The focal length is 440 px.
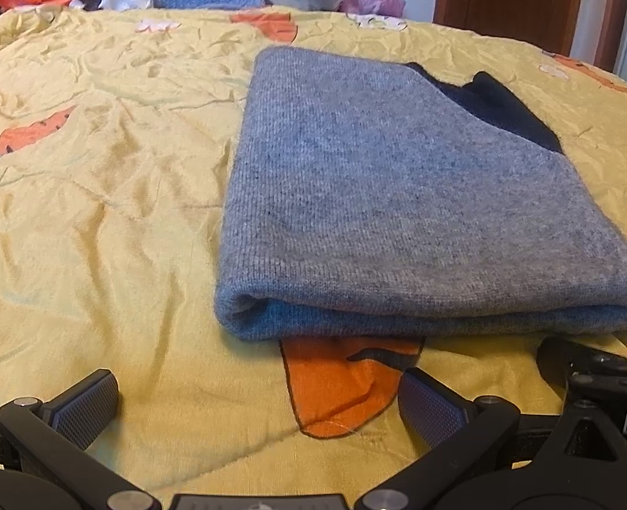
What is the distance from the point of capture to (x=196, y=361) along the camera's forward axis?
151 millimetres

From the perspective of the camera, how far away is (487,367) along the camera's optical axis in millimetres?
159

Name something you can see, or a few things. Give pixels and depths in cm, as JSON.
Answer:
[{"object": "yellow quilt", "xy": [62, 208], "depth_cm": 20.7}, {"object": "grey knit sweater", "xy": [411, 197], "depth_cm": 20.5}]

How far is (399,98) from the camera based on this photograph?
10.06 inches

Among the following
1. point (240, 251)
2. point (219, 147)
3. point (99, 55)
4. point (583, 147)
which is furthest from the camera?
point (99, 55)

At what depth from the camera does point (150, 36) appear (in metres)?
0.458

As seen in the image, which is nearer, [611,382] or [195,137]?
[611,382]

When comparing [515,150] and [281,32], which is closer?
[515,150]

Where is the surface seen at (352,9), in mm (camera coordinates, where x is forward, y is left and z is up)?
(1834, -217, 1163)

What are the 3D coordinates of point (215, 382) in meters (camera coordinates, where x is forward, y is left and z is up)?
(0.146, 0.034, -0.045)

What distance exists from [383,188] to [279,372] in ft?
0.335

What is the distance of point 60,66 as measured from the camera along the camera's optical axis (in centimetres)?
39.3

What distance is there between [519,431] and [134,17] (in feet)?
2.255

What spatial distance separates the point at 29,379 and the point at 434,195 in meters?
0.196

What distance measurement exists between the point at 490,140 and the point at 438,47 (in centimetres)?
37.4

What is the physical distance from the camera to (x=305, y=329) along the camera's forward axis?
16.0 centimetres

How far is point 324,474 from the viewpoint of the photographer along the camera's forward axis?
12.4 cm

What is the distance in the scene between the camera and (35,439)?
0.068 m
